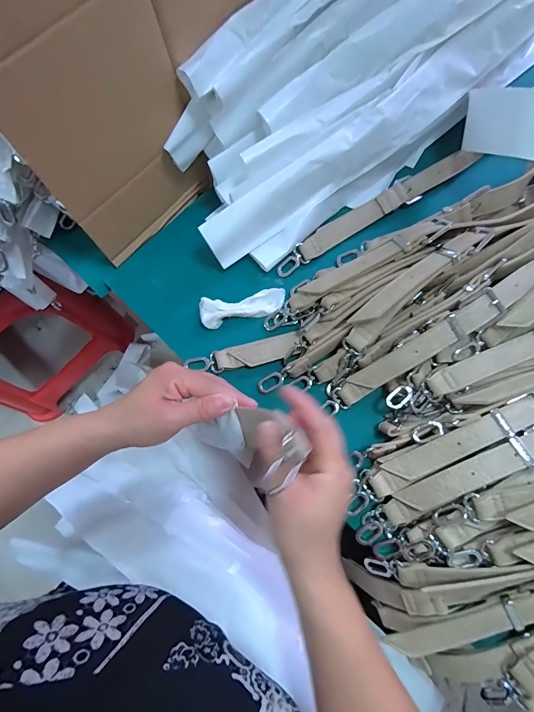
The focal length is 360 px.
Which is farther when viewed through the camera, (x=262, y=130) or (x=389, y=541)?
(x=262, y=130)

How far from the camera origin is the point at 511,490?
309 mm

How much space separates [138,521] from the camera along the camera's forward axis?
15.08 inches

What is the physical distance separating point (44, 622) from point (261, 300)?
0.33 metres

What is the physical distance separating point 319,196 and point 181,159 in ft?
0.53

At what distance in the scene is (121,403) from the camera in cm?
30.9

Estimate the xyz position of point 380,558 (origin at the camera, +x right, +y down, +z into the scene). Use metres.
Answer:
(0.111, 0.197, 0.353)

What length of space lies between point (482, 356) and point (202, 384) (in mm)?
275

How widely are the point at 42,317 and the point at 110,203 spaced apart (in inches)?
39.55

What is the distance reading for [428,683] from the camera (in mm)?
408

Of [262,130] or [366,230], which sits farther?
[366,230]

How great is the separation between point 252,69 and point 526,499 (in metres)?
0.46

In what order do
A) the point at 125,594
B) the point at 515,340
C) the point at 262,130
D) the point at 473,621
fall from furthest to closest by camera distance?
the point at 262,130
the point at 515,340
the point at 473,621
the point at 125,594

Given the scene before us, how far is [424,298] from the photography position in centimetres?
37.7

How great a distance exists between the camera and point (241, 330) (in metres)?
0.42

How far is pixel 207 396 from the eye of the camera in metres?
0.31

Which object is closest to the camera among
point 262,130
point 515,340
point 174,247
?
point 515,340

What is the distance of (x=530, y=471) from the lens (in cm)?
31.8

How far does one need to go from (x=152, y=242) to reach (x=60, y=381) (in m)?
0.74

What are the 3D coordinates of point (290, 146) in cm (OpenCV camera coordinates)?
(2.5, -22.6, 39.1)

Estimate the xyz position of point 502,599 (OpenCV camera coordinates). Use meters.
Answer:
(0.206, 0.212, 0.318)

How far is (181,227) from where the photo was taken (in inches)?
17.81

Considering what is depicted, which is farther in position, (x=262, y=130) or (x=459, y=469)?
(x=262, y=130)
